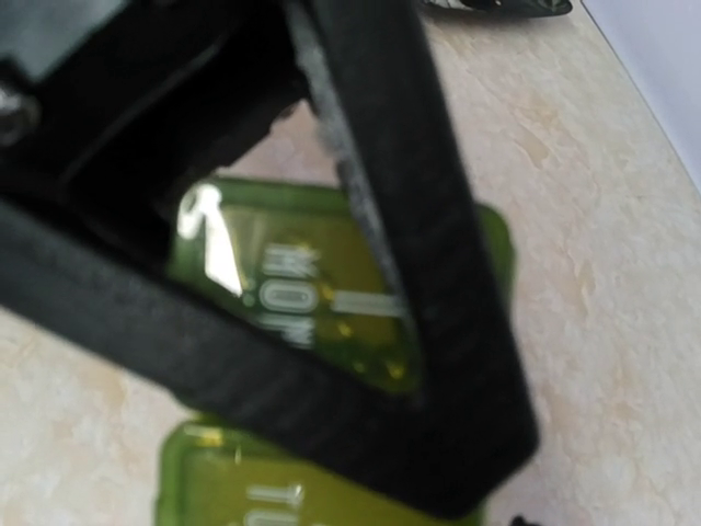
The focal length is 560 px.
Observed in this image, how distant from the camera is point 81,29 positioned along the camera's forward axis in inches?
1.71

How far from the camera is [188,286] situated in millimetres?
63

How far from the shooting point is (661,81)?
52.8 centimetres

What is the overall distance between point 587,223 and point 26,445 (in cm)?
39.1

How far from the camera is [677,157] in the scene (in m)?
0.497

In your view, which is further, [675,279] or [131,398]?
[675,279]

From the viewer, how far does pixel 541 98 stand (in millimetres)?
454

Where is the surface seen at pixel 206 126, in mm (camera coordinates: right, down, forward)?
(-23, -23, 90)

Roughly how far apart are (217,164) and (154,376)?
5.4 cm

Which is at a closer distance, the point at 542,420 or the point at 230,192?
the point at 230,192

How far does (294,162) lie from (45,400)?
0.194m

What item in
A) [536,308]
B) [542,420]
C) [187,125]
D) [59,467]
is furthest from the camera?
[536,308]

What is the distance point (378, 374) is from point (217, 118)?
0.052m

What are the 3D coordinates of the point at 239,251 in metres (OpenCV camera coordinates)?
(-0.012, -0.001, 0.063)

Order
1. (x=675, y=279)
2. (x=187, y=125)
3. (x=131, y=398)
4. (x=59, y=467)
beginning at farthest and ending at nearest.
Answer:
1. (x=675, y=279)
2. (x=131, y=398)
3. (x=59, y=467)
4. (x=187, y=125)

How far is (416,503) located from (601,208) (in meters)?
0.417

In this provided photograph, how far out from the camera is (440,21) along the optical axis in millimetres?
455

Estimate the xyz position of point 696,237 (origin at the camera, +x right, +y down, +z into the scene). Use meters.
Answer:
(0.314, -0.023, 0.450)

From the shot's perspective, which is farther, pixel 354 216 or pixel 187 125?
pixel 187 125

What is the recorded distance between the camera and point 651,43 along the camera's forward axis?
20.83 inches

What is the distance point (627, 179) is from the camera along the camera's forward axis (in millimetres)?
447

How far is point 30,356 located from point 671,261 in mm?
460

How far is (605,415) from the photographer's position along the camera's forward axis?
1.099ft
